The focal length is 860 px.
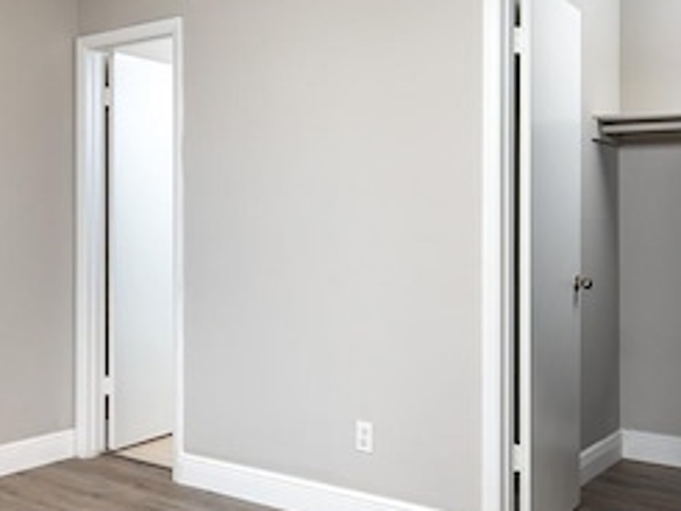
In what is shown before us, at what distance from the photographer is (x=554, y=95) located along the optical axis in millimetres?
3494

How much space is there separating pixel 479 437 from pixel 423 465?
10.3 inches

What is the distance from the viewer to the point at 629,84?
15.6 feet

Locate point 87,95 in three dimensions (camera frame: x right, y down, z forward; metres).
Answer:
(-1.32, -0.83, 4.29)

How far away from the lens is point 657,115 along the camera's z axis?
14.4ft

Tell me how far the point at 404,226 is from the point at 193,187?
112cm

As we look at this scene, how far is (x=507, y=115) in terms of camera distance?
3.18m

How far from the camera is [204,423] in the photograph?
3.97 metres

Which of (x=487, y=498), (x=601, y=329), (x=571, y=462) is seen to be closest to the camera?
(x=487, y=498)

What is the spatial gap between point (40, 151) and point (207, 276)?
3.63 ft

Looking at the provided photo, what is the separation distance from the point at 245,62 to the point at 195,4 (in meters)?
0.43

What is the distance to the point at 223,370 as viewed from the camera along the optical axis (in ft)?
12.8

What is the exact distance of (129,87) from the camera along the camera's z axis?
451 cm

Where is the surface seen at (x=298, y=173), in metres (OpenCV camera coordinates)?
(-0.19, -0.35, 3.64)

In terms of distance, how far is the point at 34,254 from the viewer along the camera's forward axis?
416cm

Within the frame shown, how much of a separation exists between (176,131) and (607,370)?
2.50 metres

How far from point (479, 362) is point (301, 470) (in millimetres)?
952

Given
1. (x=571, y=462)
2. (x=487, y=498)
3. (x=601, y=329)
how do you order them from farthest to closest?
(x=601, y=329)
(x=571, y=462)
(x=487, y=498)

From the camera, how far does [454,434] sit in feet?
10.8

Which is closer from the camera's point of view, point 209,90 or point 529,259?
point 529,259

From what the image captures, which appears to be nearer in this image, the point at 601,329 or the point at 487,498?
the point at 487,498

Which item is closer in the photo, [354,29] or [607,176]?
[354,29]

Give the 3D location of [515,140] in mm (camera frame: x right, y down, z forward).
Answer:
(621, -429, 3246)
